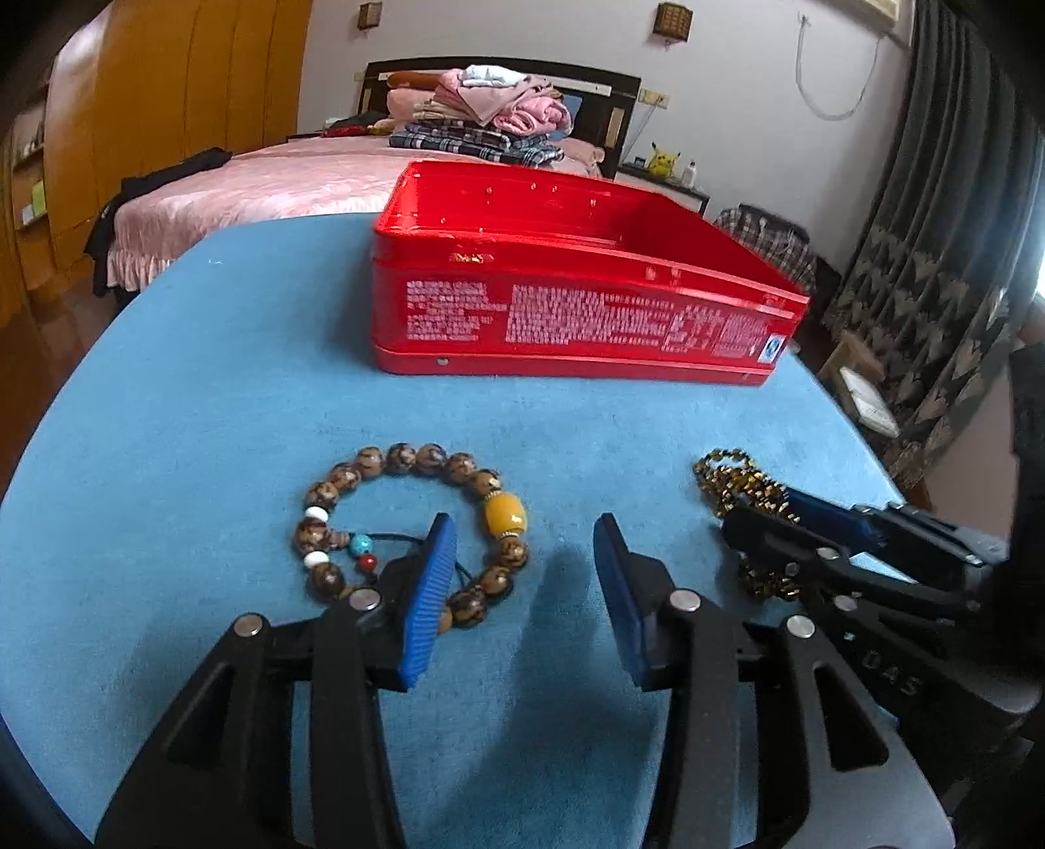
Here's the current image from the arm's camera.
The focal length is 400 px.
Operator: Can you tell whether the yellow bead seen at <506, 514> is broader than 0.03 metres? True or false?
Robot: false
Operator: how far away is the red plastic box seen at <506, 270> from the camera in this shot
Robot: 0.150 metres
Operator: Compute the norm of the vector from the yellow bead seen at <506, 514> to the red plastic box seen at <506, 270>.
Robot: 0.093 metres
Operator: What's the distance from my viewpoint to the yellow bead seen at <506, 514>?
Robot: 0.125 metres
